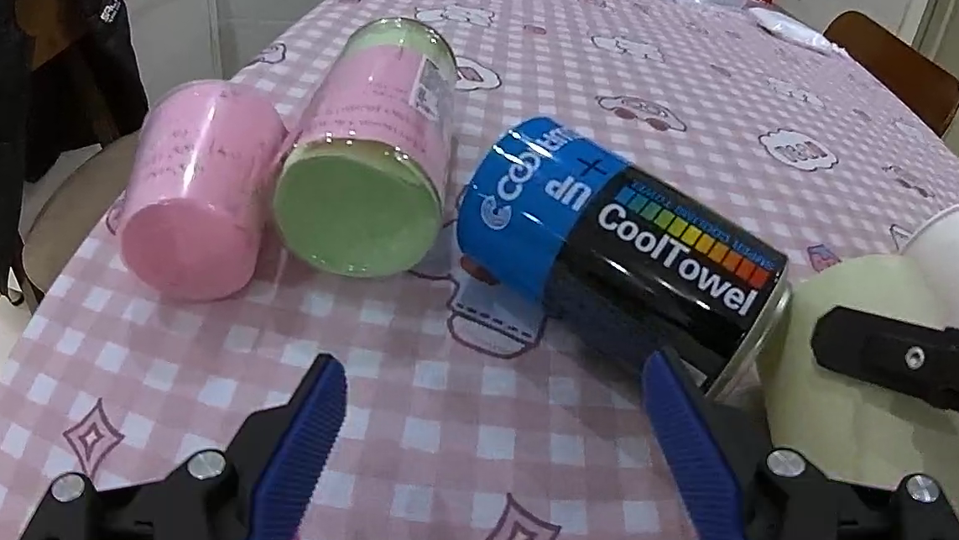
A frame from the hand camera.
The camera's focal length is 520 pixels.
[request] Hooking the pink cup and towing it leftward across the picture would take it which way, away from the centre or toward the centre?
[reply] away from the centre
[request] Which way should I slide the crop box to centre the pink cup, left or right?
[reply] left
